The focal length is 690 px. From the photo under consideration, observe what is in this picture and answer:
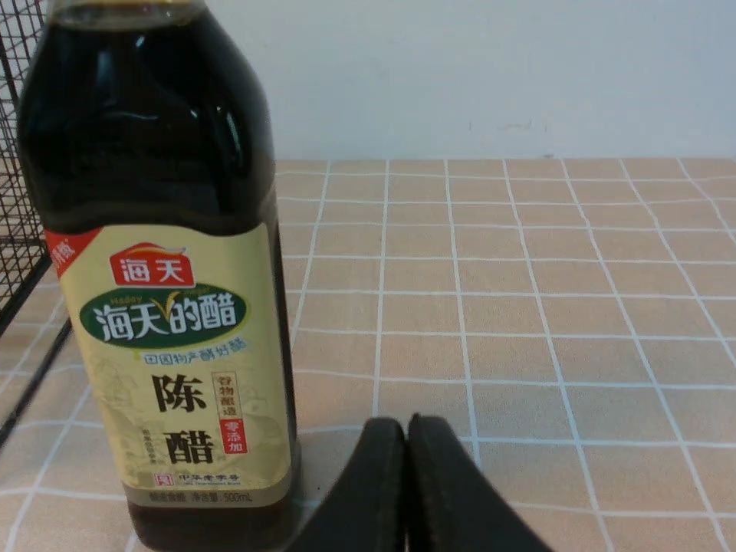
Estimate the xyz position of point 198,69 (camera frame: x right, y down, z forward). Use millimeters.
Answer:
(-42, -51, 176)

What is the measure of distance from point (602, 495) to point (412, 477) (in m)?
0.25

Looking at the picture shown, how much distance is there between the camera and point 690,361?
38.8 cm

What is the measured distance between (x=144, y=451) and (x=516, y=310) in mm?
255

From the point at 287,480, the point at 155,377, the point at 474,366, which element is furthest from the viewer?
the point at 474,366

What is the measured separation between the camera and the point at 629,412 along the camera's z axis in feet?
1.17

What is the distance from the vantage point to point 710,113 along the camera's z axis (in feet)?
1.92

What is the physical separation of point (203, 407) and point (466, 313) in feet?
0.76

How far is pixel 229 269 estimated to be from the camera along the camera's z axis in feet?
0.66

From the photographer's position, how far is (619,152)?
0.61m

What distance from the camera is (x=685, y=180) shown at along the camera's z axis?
0.57 m

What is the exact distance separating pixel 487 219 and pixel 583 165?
13.2 cm

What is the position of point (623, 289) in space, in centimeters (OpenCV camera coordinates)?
(16.5, 0.9, 44.6)

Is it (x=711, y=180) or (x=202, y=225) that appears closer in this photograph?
(x=202, y=225)

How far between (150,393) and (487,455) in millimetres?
175

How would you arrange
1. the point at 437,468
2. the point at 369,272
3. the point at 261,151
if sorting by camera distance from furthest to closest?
1. the point at 369,272
2. the point at 261,151
3. the point at 437,468

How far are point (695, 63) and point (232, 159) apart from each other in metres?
0.50

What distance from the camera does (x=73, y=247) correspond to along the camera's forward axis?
0.19m

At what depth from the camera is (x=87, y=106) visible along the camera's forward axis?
0.17 metres

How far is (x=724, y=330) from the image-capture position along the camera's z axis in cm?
41.1

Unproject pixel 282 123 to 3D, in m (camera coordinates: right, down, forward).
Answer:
(-0.073, -0.130, 0.600)

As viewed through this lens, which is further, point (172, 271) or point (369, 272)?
point (369, 272)

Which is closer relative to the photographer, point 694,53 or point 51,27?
point 51,27
